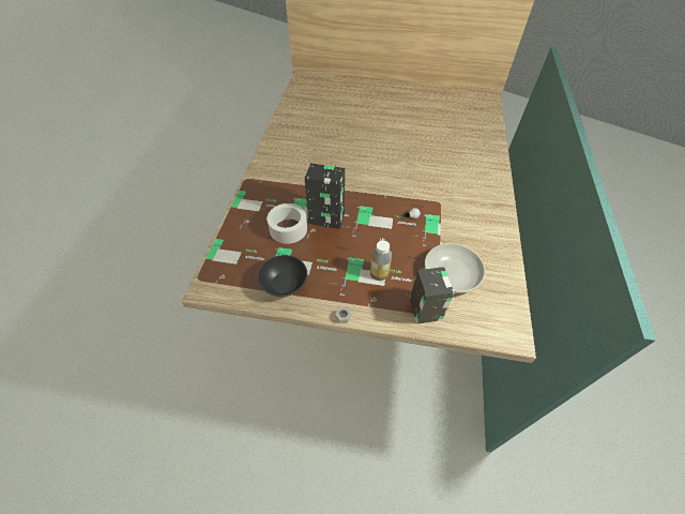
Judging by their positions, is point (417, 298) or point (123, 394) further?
point (123, 394)

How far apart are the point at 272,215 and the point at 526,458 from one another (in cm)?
130.6

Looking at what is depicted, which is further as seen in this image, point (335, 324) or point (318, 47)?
point (318, 47)

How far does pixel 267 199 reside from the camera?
3.778 feet

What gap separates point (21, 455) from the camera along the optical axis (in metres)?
1.47

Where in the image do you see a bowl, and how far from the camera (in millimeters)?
(283, 275), 982 millimeters

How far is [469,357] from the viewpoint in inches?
67.35

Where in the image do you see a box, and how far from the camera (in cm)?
[325, 195], 99.1 cm

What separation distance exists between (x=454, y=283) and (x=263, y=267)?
1.554 ft

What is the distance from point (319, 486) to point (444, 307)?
0.95 meters

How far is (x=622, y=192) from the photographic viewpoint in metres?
2.35

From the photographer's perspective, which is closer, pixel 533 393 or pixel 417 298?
pixel 417 298

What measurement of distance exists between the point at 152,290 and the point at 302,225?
1235 mm

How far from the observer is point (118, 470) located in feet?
4.72

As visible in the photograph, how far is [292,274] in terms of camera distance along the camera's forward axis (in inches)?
38.72

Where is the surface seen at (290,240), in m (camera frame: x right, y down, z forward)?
(-0.139, -0.044, 1.041)

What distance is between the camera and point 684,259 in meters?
2.04

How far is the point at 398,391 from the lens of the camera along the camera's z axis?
1.62 meters

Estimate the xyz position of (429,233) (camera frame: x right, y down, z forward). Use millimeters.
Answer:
(240, -63, 1073)
